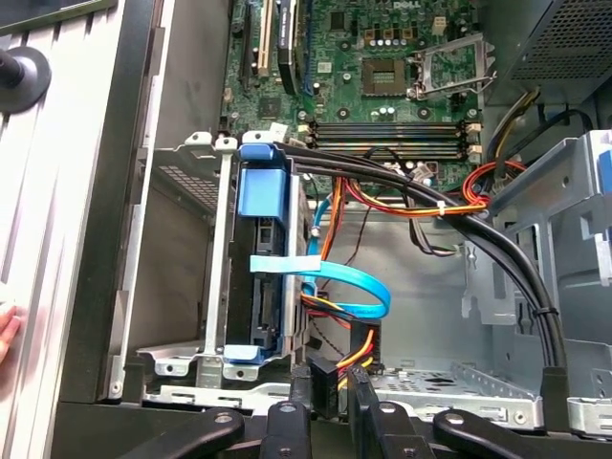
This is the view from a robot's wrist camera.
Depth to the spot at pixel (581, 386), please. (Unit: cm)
18.6 cm
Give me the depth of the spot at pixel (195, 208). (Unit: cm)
32.0 cm
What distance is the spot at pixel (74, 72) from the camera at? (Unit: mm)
425 mm
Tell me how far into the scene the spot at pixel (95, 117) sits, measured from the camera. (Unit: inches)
16.1 in
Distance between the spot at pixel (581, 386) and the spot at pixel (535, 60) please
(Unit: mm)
241 mm
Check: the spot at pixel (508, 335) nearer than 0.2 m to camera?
no
